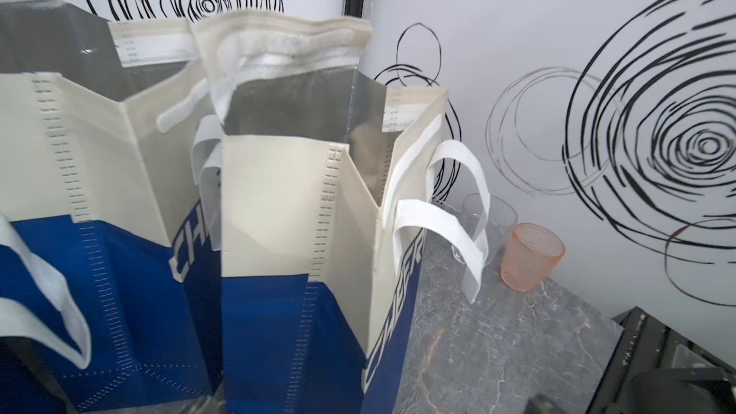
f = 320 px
| the pink cup longest dimension | 4 in |
| shallower of the pink cup and the bag | the bag |
